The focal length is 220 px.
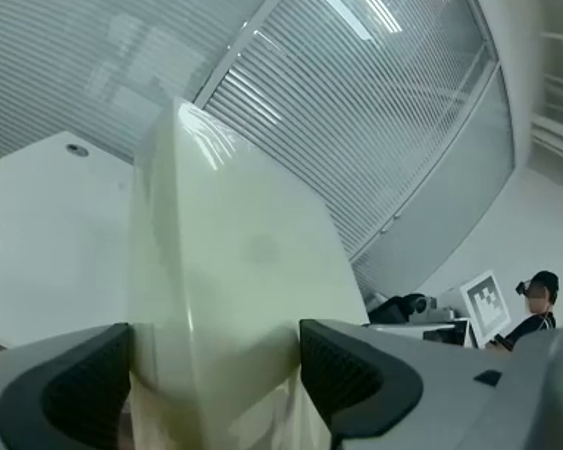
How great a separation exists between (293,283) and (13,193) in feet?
1.503

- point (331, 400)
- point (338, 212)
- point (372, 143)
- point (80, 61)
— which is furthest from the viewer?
point (338, 212)

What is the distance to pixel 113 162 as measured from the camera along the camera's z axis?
1.652ft

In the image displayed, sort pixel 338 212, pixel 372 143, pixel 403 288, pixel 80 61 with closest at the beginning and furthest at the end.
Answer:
pixel 80 61 < pixel 372 143 < pixel 338 212 < pixel 403 288

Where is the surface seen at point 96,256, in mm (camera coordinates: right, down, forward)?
(-297, 56, 278)

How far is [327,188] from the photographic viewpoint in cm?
95.7

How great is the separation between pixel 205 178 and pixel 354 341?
9.6 cm

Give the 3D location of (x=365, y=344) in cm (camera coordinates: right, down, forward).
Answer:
(3.1, 4.1, 7.5)

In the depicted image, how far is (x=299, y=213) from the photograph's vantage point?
160mm

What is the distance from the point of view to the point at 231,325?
0.089 meters

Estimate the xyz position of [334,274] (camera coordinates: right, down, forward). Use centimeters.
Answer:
(4.1, 3.7, 17.2)

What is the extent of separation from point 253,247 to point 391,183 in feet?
3.723

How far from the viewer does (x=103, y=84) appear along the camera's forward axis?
443 millimetres

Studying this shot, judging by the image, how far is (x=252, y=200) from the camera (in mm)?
124

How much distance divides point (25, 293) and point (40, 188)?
0.232 m

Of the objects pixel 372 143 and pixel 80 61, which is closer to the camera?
pixel 80 61

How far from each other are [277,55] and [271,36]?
6.2 centimetres

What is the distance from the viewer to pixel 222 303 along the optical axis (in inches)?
3.49

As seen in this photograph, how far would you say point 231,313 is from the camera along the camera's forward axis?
0.091 metres

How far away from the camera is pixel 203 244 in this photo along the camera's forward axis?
0.090 metres

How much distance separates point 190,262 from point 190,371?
0.042m

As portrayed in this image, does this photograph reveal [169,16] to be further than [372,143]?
No

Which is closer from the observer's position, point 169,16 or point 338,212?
point 169,16
